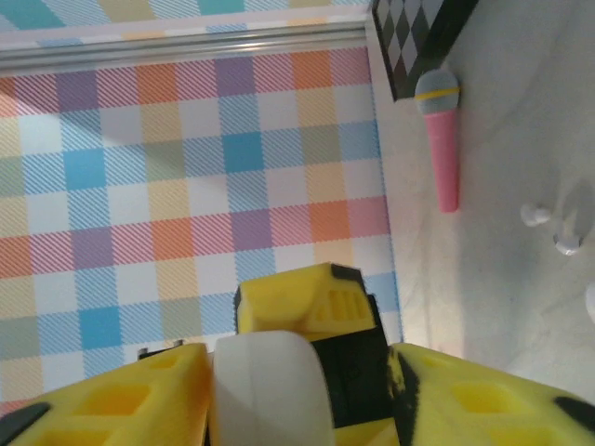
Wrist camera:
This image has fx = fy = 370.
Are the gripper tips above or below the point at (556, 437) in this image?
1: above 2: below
1: above
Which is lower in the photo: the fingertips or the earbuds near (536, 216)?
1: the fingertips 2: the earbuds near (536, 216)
1: the fingertips
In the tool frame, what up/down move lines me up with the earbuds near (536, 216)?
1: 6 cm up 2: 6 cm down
2: 6 cm down
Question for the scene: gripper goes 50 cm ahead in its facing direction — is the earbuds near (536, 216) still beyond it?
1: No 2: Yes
1: No
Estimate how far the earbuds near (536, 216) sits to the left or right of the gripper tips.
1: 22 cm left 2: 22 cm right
2: 22 cm right
